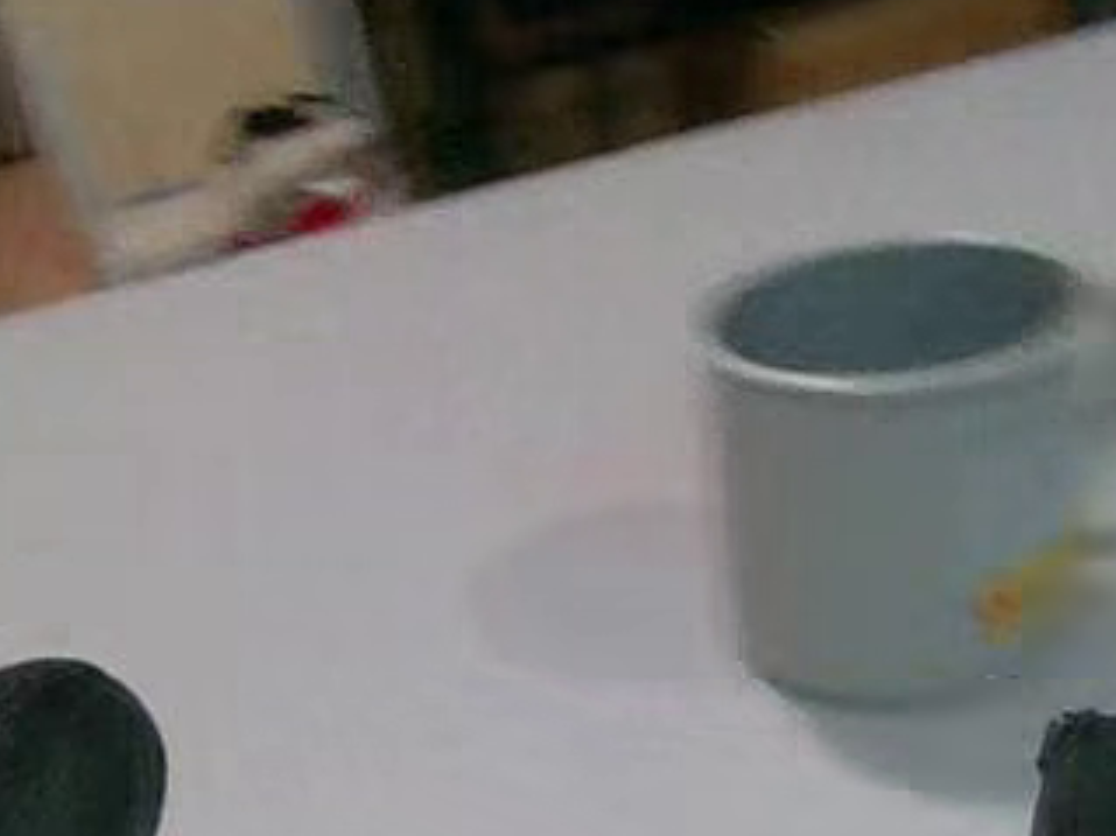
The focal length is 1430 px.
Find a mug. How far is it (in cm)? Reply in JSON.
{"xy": [925, 397], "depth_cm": 25.2}
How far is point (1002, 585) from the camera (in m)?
0.279
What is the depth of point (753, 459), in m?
0.279
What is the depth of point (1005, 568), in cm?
27.7
